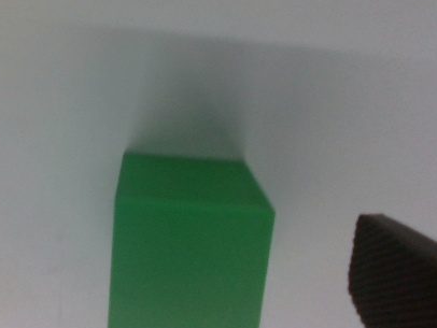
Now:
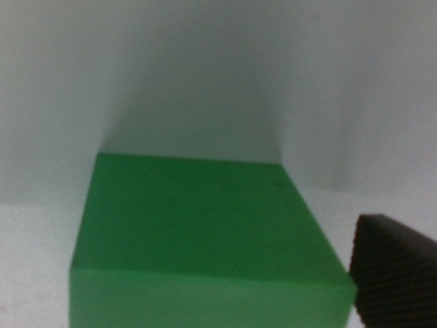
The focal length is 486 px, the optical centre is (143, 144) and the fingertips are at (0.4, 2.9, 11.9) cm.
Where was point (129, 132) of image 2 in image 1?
[145, 141]
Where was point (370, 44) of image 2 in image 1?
[297, 83]
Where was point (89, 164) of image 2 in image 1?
[119, 159]
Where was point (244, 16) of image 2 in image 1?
[217, 65]
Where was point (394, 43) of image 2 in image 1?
[312, 82]
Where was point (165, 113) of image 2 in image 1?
[168, 128]
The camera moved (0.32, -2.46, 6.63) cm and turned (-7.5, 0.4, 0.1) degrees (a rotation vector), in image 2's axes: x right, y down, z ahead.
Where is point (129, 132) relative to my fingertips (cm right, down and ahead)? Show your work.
Match in image 1: (145, 141)
Lens distortion: small
Without the rotation = (145, 141) rotated by (7.5, -0.4, -0.1) degrees = (142, 77)
Disparity in y = 77 - 132 = -55 px
Pixels from centre = 77 - 144 = -67 px
Depth = (focal length * move down - pixels from centre * move ahead) / disparity = (486 * (-2.46) - (-67) * 6.63) / (-55) = (-1195.56 - (-444.21)) / (-55) = -751.35 / (-55) = 13.7 cm
Right of the camera = (x - centre x) * depth / focal length = (129 - 143) * 13.7 / 486 = -0.4 cm
Down from the camera = (y - centre y) * depth / focal length = (132 - 144) * 13.7 / 486 = -0.3 cm
From the fingertips = (right, down, depth) - fingertips = (-0.4, -0.3, 13.7) - (0.4, 2.9, 11.9) = (-0.8, -3.2, 1.8) cm
Between the fingers? no
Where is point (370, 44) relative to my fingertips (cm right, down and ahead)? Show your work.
Match in image 1: (297, 83)
Lens distortion: small
Without the rotation = (297, 83) rotated by (7.5, -0.4, -0.1) degrees = (297, 17)
Disparity in x = 297 - 370 = -73 px
Pixels from centre = 297 - 143 = 154 px
Depth = (focal length * move right - pixels from centre * move ahead) / disparity = (486 * 0.32 - 154 * 6.63) / (-73) = (155.52 - 1021.02) / (-73) = -865.5 / (-73) = 11.9 cm
Right of the camera = (x - centre x) * depth / focal length = (370 - 143) * 11.9 / 486 = 5.6 cm
Down from the camera = (y - centre y) * depth / focal length = (44 - 144) * 11.9 / 486 = -2.4 cm
From the fingertips = (right, down, depth) - fingertips = (5.6, -2.4, 11.9) - (0.4, 2.9, 11.9) = (5.2, -5.3, 0.0) cm
Between the fingers? no
